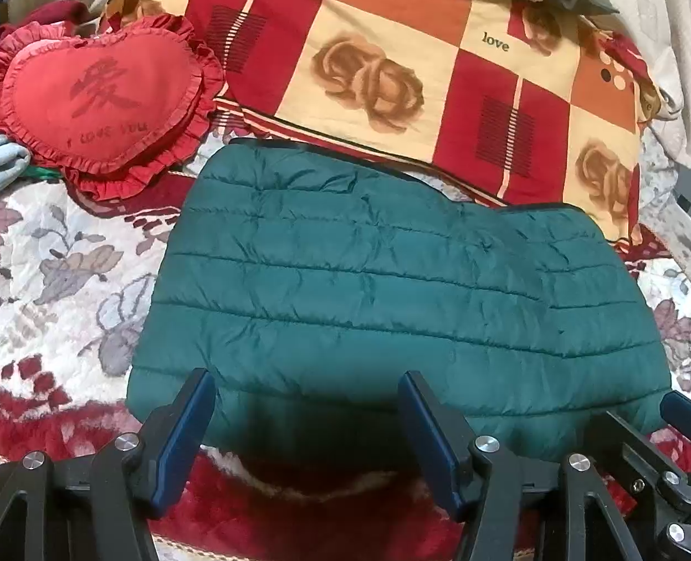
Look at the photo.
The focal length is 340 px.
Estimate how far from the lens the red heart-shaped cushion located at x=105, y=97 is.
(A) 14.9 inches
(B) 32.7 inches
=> (A) 14.9 inches
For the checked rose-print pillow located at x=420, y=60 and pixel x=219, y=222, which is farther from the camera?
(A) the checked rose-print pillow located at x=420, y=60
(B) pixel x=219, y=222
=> (A) the checked rose-print pillow located at x=420, y=60
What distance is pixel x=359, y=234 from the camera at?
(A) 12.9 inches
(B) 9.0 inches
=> (B) 9.0 inches
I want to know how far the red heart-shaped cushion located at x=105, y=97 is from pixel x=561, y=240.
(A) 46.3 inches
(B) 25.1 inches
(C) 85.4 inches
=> (B) 25.1 inches
